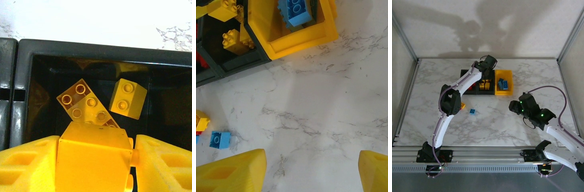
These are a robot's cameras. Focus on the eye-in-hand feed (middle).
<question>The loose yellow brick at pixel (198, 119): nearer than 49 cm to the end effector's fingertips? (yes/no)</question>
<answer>yes</answer>
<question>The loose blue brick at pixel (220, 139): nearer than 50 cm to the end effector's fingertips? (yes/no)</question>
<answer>yes</answer>
